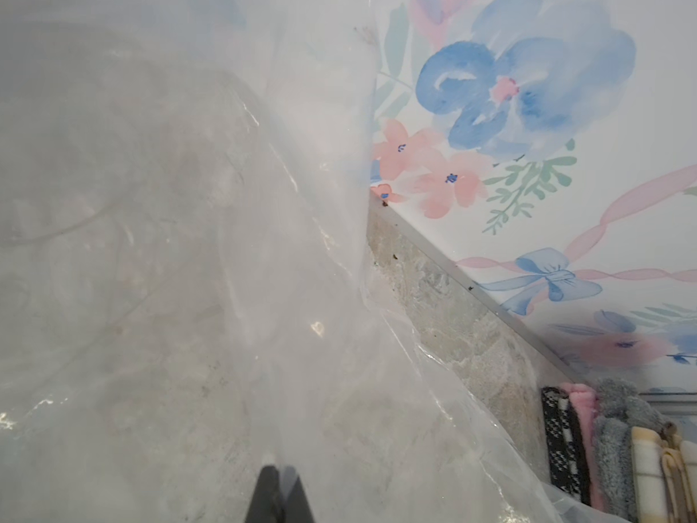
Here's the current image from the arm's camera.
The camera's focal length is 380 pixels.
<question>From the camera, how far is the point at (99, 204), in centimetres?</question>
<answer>Approximately 19.6 centimetres.</answer>
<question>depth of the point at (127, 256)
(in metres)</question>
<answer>Approximately 0.201 metres.</answer>
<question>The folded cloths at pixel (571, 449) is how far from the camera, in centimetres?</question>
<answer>Approximately 58.1 centimetres.</answer>
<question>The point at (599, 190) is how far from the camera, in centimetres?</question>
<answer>Approximately 43.1 centimetres.</answer>
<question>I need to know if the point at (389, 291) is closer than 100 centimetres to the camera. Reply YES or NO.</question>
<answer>YES.</answer>
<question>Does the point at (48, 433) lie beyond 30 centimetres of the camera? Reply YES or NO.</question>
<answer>NO.</answer>
